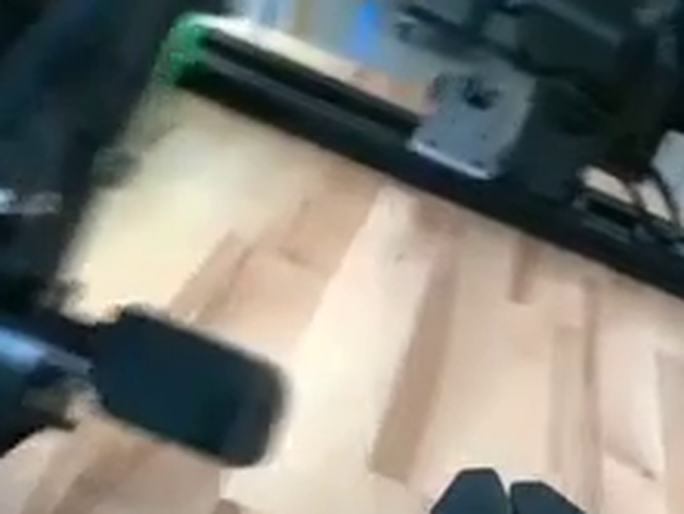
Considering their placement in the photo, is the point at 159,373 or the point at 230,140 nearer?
the point at 159,373

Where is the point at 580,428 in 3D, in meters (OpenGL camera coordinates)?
(0.109, -0.078, -0.447)

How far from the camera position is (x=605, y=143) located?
0.61 m

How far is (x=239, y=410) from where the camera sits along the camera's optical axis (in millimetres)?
234

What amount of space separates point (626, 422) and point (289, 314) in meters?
0.17

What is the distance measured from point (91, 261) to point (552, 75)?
0.30m

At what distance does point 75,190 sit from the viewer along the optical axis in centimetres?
25.4

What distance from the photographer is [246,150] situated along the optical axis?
0.58 m

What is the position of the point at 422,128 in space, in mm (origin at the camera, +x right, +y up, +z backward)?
(52, 81, -645)

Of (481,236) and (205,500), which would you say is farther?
(481,236)

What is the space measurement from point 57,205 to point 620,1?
39.1 centimetres

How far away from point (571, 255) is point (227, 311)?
0.26 metres

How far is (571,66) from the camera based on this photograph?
22.45 inches

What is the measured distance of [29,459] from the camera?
1.066 feet

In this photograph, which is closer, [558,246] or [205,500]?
[205,500]

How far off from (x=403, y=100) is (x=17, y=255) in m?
0.49

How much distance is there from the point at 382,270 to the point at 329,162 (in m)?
0.12

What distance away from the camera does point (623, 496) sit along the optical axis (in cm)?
41.1

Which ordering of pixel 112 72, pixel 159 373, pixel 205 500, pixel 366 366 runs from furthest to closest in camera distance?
1. pixel 366 366
2. pixel 205 500
3. pixel 112 72
4. pixel 159 373

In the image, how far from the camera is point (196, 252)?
47.1 centimetres

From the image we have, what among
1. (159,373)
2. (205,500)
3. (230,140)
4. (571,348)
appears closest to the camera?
(159,373)

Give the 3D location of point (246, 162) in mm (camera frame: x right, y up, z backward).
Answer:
(-52, 51, -568)

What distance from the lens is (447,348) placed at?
0.47 metres
